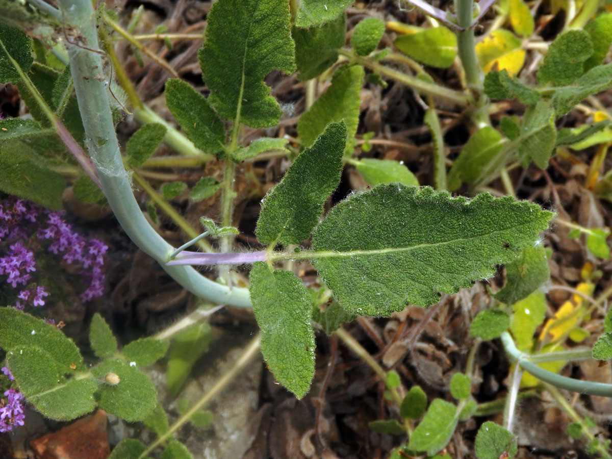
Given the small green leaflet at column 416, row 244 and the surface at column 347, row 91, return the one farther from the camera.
the surface at column 347, row 91
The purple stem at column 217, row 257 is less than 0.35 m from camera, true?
yes
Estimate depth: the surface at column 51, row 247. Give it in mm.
253 mm
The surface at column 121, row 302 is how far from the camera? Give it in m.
0.275 m
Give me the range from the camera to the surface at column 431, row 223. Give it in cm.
19.2 cm
